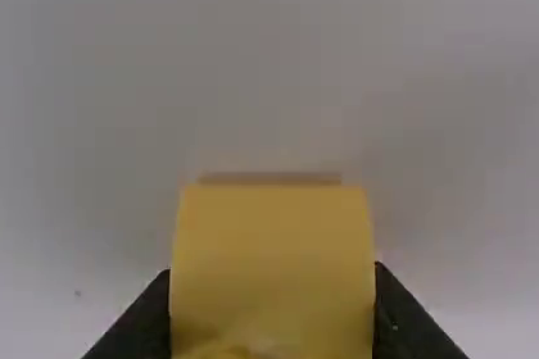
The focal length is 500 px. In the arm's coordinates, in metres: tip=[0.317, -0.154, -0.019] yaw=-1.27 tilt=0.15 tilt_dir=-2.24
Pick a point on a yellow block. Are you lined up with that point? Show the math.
Yellow block: at (272, 248)
Going straight down, the gripper lands at: (272, 292)
Gap right in the picture ≈ 0.000 m
Gap up in the picture ≈ 0.020 m
Picture right, in the arm's axes = (cos(yaw), sin(yaw)) = (cos(-1.27), sin(-1.27)) = (0.296, -0.955)
Picture up, in the arm's axes = (-sin(yaw), cos(yaw)) = (0.955, 0.296)
Move = gap right × picture right + gap up × picture up = 0.000 × (0.296, -0.955) + 0.020 × (0.955, 0.296) = (0.019, 0.006) m
Goal = tip + move = (0.317, -0.154) + (0.019, 0.006) = (0.336, -0.148) m
Length of the move = √(0.019² + 0.006²) = 0.01992 m
Lined up (within 0.02 m)? 0.01992 < 0.02, so yes
